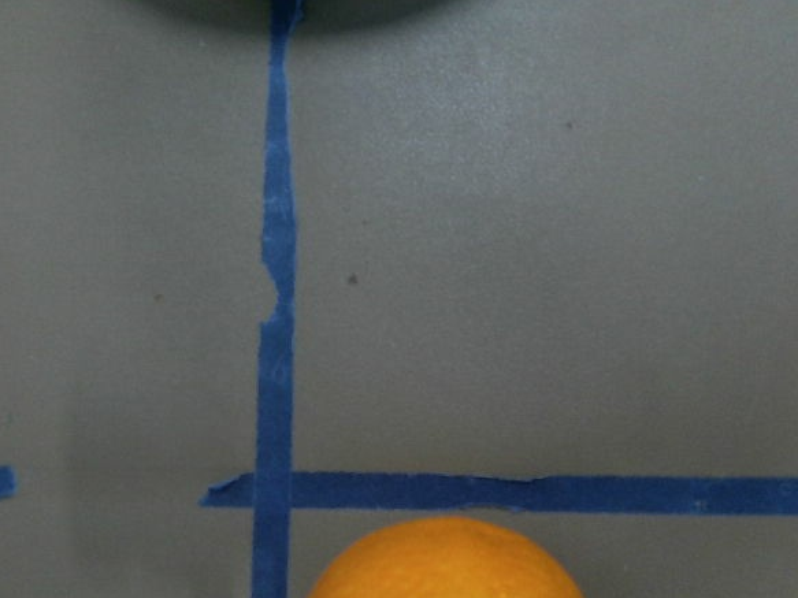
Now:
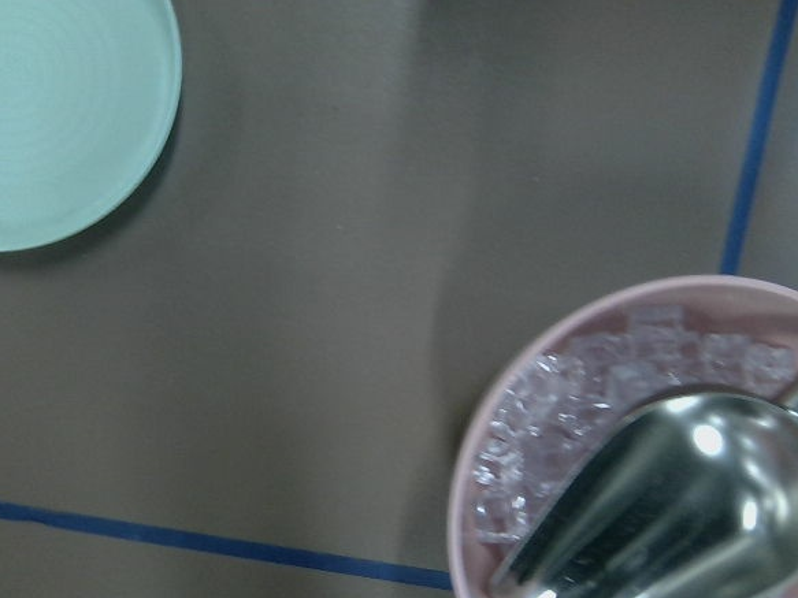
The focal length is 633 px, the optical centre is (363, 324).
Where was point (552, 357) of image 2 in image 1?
out of view
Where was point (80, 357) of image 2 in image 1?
[519, 167]
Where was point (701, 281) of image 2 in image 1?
out of view
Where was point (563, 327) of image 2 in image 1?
out of view
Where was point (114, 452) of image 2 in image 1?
[618, 339]
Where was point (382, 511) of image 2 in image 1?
out of view
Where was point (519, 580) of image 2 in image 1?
out of view
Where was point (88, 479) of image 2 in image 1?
[576, 403]
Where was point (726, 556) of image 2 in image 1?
out of view
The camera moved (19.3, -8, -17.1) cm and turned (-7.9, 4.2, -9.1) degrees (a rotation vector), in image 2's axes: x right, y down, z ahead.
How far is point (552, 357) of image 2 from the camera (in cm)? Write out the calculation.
Match in image 1: out of view, so can't triangulate
Depth ~ 30.2 cm
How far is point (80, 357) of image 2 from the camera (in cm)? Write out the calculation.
Match in image 1: (519, 167)
Lens distortion: small
Corrected for the turn = (519, 167) rotated by (7.9, -4.2, 9.1) degrees = (506, 99)
Disparity in x = 506 - 80 = 426 px
Pixels from centre = 506 - 363 = 143 px
Depth = (focal length * move right - pixels from centre * move ahead) / disparity = (633 * 19.3 - 143 * (-17.1)) / 426 = (12216.9 - (-2445.3)) / 426 = 14662.2 / 426 = 34.4 cm
